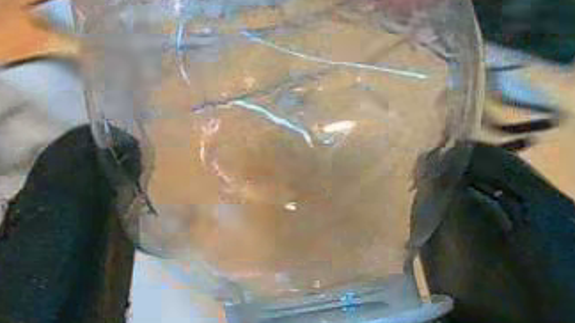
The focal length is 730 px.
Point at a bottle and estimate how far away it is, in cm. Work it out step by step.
Location: (275, 20)
Endpoints: (100, 144), (480, 54)
Apparent size = sqrt((480 - 100)^2 + (144 - 54)^2) = 391 px
Actual size: about 4.7 cm
Distance from the camera = focal length * actual size / apparent size = 730 * 4.7 / 391 = 8.8 cm
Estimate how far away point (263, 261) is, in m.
0.082
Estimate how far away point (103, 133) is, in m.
0.089
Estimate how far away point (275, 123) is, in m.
0.082
